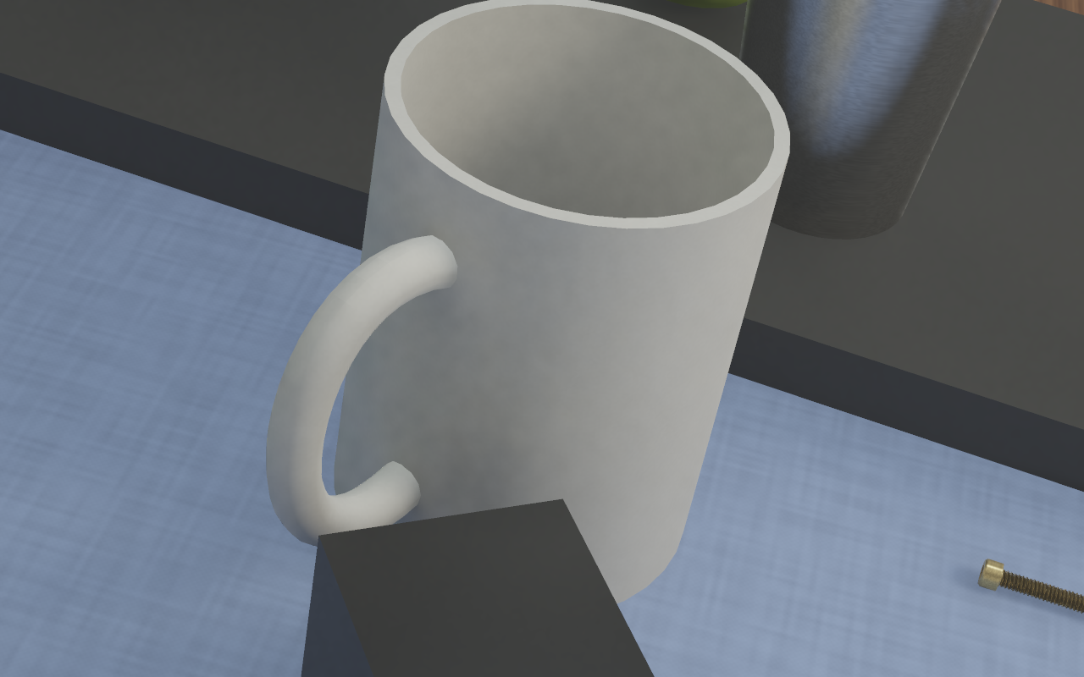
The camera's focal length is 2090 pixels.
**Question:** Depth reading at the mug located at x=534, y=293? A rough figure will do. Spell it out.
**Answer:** three hundred sixty-six millimetres

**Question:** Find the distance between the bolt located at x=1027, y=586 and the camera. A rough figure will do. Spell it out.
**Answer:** four hundred forty-two millimetres

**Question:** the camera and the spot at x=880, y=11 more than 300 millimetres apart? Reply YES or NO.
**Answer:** YES

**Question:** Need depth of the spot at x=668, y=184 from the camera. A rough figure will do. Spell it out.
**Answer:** four hundred twenty-eight millimetres

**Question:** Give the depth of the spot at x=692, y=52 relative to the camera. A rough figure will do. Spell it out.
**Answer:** four hundred ten millimetres

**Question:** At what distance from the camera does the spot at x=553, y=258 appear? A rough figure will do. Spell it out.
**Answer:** three hundred sixty millimetres

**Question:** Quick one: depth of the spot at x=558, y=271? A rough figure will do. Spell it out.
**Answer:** three hundred sixty-two millimetres

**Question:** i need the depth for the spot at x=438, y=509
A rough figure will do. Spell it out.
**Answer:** four hundred four millimetres

